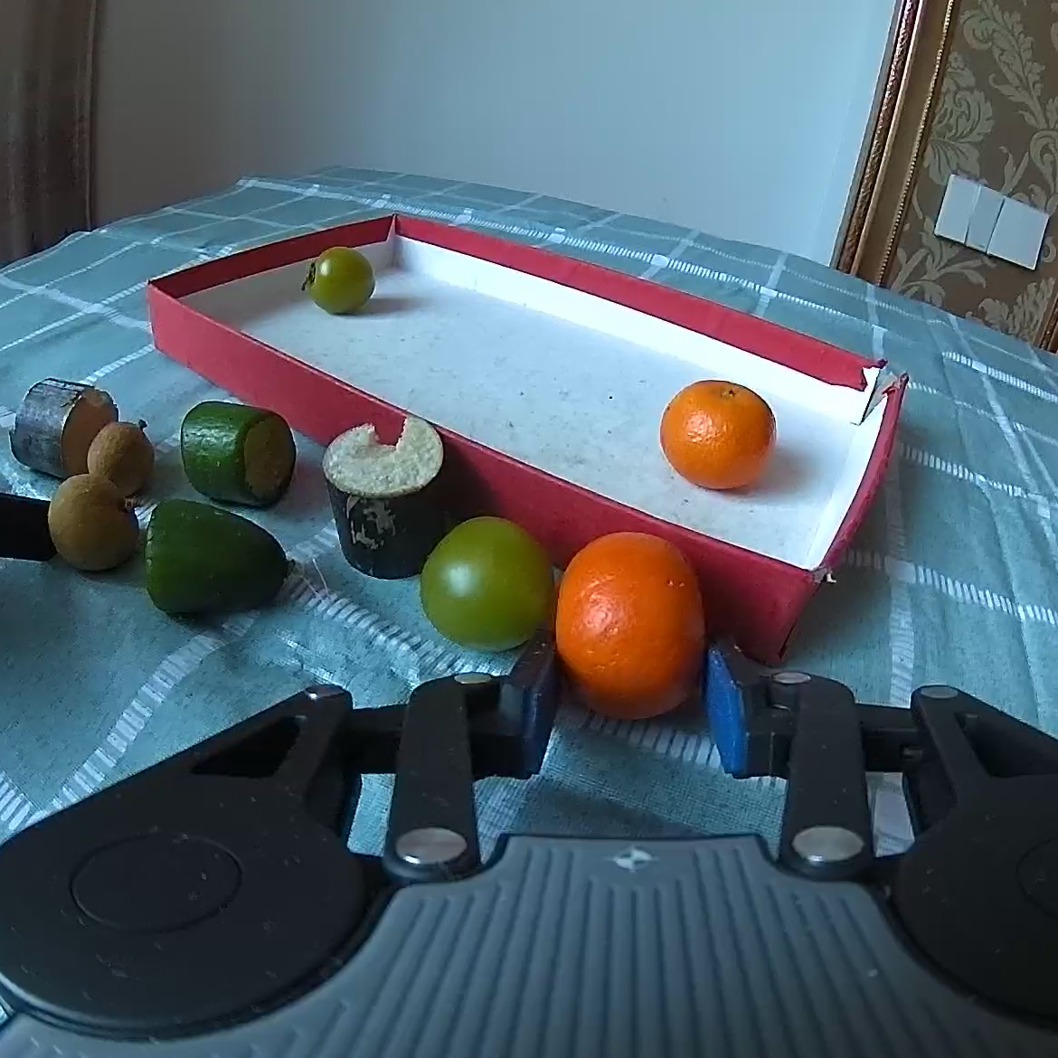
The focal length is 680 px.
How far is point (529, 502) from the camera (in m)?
0.191
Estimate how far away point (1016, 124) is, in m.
0.716
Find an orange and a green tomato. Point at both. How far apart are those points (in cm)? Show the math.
Orange: pixel (717, 433), depth ≈ 24.1 cm
Green tomato: pixel (342, 279), depth ≈ 31.4 cm
Offset across the image ≈ 19.9 cm
Depth offset = 31.4 - 24.1 = 7.3 cm
Straight-line distance = √(offset across the image² + depth offset²) = √(19.9² + 7.3²) = 21.2 cm
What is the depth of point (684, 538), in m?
0.175
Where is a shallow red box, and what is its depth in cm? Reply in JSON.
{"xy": [494, 462], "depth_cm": 18.8}
